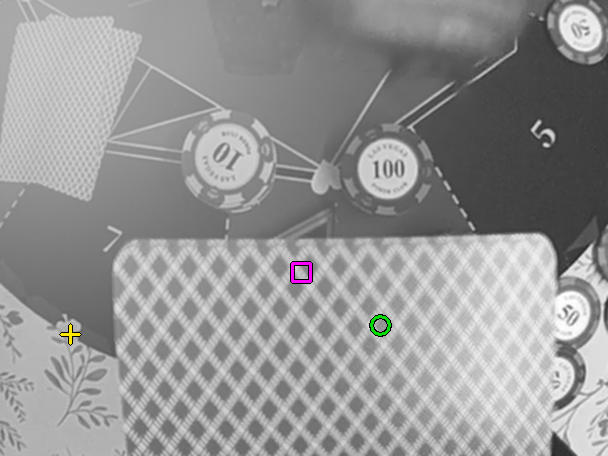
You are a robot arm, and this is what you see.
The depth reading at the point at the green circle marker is 6.6 cm.
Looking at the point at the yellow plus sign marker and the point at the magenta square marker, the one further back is the point at the yellow plus sign marker.
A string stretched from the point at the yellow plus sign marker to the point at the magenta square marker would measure 21.9 cm.
